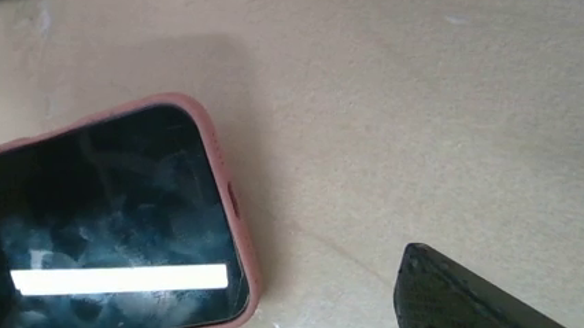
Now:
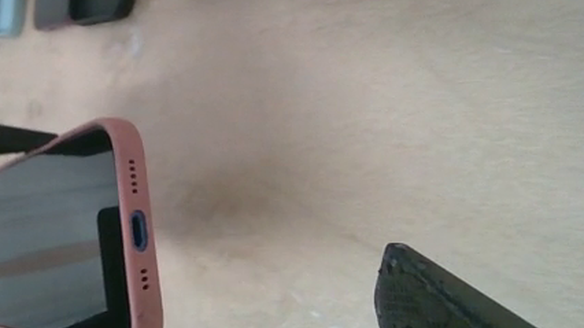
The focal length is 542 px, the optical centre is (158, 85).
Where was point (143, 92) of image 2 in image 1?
[55, 73]
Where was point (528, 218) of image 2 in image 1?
[485, 201]
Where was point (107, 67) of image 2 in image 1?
[13, 46]
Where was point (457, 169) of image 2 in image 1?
[408, 150]
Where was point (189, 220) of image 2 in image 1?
hidden
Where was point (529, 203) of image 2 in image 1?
[487, 185]
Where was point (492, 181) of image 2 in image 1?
[447, 163]
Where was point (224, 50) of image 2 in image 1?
[146, 24]
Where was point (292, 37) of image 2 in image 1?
[224, 9]
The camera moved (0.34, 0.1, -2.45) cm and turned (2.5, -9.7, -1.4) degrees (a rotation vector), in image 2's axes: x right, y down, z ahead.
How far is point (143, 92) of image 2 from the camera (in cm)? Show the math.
Match in image 1: (55, 73)
Lens distortion: small
Corrected for the turn = (55, 73) rotated by (-2.5, 9.7, 1.4) degrees = (148, 95)
Disparity in x = 148 - 143 = 5 px, too small to triangulate
Estimated depth ≈ 29.1 cm
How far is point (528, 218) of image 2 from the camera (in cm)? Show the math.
Match in image 1: (485, 201)
Lens distortion: small
Corrected for the turn = (485, 201) rotated by (-2.5, 9.7, 1.4) degrees = (627, 253)
Disparity in x = 627 - 528 = 99 px
Pixels from centre = 627 - 158 = 469 px
Depth = (focal length × move right - pixels from centre × move ahead) / disparity = (542 × 0.34 - 469 × (-2.45)) / 99 = (184.28 - (-1149.05)) / 99 = 1333.33 / 99 = 13.5 cm
